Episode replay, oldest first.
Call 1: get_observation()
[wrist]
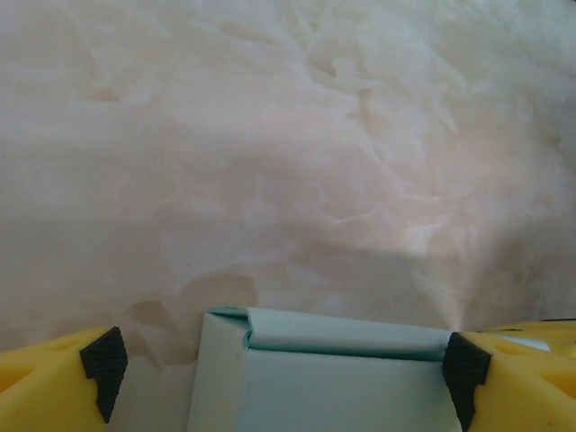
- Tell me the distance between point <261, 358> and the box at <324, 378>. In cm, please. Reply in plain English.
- ~1.7cm
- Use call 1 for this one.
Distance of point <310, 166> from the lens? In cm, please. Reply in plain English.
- About 13.7cm.
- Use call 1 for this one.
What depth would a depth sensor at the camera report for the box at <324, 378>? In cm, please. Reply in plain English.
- It's about 8.3cm away.
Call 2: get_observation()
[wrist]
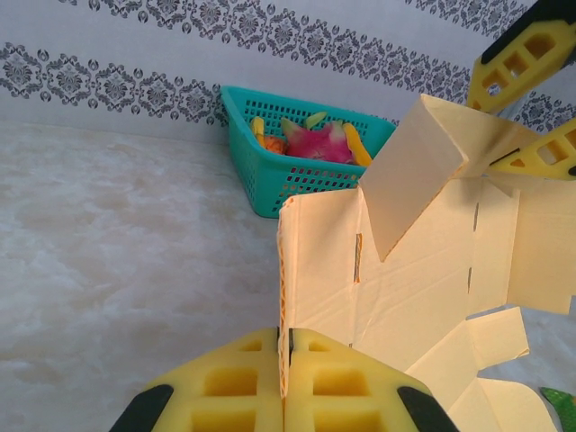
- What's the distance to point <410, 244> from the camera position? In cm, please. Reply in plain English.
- Depth: 17.4cm.
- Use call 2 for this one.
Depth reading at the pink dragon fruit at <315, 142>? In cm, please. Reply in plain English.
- It's roughly 50.8cm from the lens.
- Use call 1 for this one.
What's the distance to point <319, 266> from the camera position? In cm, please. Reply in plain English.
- 13.1cm.
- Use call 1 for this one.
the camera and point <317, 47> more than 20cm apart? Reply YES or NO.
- NO
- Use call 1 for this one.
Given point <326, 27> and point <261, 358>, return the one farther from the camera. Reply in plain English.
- Point <326, 27> is farther.
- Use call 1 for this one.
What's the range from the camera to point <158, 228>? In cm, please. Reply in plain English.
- The camera is 11.1cm from point <158, 228>.
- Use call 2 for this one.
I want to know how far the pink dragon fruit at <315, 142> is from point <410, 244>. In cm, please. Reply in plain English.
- Around 35.5cm.
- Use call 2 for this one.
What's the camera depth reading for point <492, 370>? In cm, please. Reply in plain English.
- Estimated at 36.0cm.
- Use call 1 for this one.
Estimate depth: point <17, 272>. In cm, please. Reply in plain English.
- I'd estimate 9.5cm.
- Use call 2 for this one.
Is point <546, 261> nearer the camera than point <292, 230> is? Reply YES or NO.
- NO
